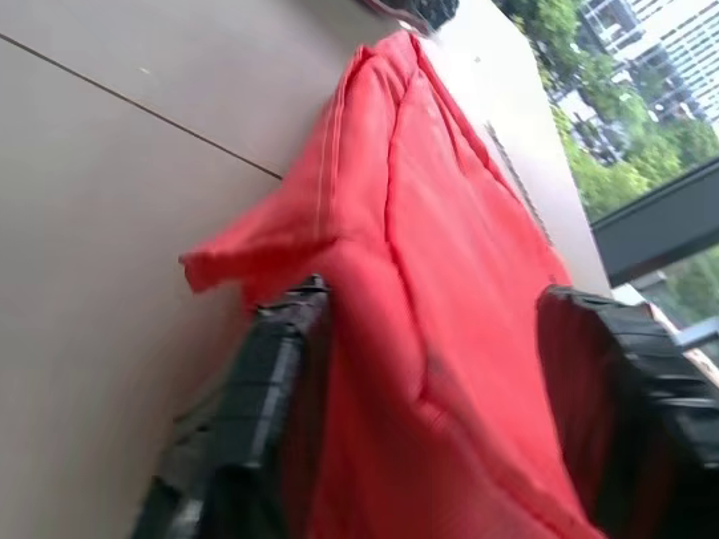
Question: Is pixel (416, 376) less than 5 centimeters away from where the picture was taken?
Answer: no

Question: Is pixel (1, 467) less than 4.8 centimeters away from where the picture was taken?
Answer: no

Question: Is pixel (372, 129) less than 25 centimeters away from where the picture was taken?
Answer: yes

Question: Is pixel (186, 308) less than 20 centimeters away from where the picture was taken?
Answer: yes

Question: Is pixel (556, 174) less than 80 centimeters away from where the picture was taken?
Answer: yes

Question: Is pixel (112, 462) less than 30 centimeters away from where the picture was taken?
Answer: yes

